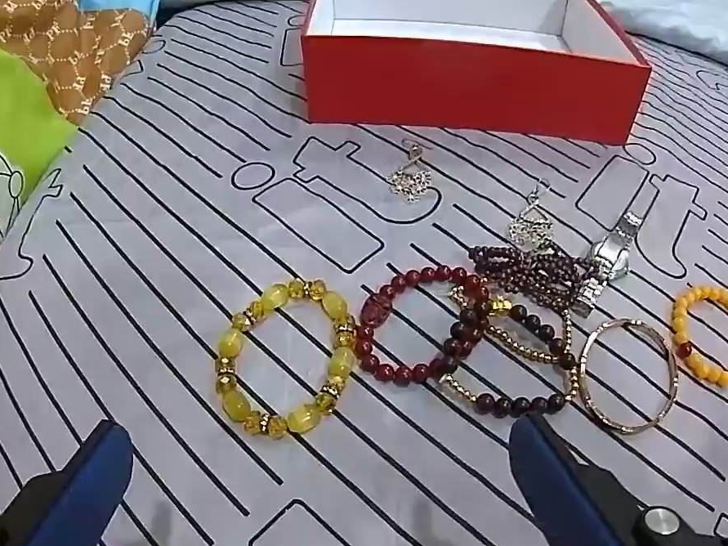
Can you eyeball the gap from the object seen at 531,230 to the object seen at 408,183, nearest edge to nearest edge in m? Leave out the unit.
0.054

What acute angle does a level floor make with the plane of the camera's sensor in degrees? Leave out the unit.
37

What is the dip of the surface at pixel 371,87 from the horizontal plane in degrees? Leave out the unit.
89

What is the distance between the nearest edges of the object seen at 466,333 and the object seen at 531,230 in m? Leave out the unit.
0.048

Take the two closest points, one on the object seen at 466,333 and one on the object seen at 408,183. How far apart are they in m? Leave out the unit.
0.062

